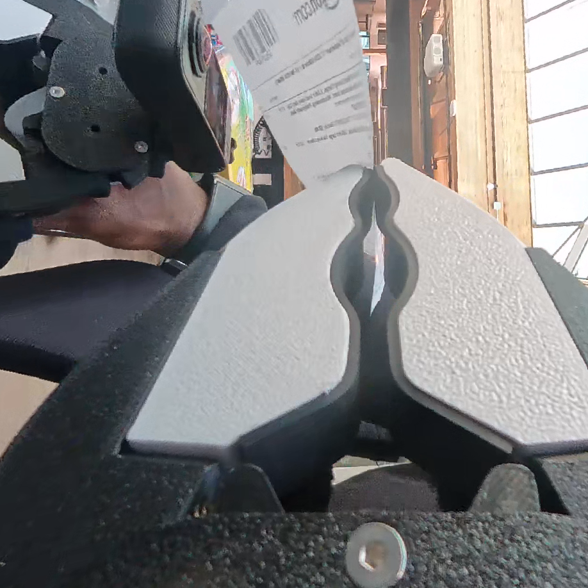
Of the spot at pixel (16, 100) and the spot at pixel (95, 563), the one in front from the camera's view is the spot at pixel (95, 563).
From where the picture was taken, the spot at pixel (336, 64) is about 109 millimeters away.
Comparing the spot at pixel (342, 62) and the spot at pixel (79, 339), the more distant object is the spot at pixel (79, 339).
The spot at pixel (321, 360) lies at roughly 77 millimeters from the camera.
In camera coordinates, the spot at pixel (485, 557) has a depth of 52 millimeters.
